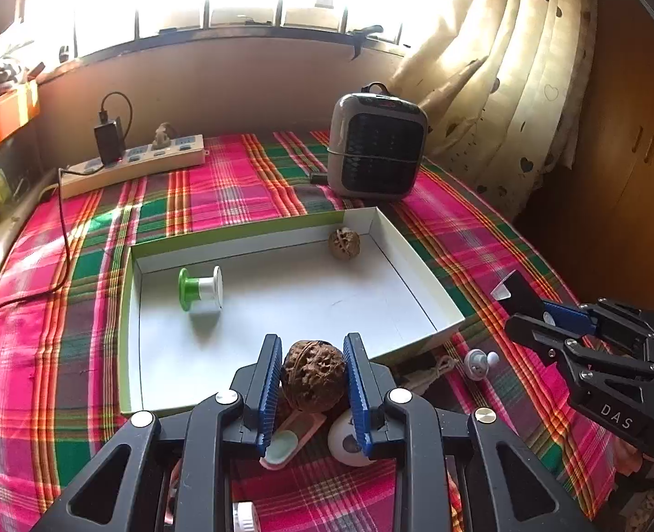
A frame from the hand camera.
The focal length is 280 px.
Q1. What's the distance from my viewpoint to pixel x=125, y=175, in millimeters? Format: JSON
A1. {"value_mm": 332}

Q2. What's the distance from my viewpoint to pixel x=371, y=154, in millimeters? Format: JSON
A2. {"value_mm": 312}

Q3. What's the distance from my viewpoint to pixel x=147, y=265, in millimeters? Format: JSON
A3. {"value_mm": 219}

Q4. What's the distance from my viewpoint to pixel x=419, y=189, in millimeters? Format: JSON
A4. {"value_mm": 421}

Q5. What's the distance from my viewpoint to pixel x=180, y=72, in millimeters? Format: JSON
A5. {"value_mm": 393}

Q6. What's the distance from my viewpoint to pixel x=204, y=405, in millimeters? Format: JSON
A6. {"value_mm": 71}

